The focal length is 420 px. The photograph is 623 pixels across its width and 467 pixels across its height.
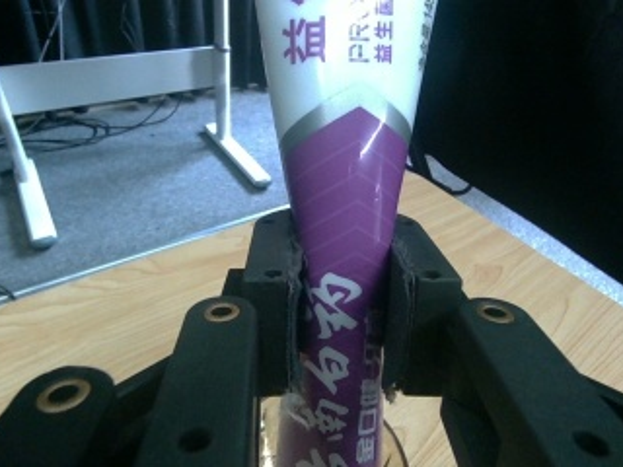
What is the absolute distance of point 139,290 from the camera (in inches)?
14.22

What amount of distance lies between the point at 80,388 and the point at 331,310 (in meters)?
0.048

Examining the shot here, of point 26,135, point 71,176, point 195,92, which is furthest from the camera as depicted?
point 195,92

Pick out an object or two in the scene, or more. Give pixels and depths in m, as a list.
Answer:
- tube (345, 195): 0.085 m

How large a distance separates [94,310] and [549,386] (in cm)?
35.5

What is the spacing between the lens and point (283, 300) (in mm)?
77

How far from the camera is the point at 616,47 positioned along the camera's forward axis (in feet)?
3.122

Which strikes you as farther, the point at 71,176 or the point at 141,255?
the point at 71,176

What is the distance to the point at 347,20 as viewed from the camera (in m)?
0.077

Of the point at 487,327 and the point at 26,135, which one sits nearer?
the point at 487,327

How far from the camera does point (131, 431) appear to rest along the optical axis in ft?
0.206

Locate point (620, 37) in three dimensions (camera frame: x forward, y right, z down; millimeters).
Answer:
(941, 670, -426)

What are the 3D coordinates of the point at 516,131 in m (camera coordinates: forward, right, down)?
(1.179, 0.563, -0.281)

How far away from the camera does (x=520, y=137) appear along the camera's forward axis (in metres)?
1.179

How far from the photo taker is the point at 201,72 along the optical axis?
1525mm

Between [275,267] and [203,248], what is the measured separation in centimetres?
34.7

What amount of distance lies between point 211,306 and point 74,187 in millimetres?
1604

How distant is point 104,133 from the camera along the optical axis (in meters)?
1.755
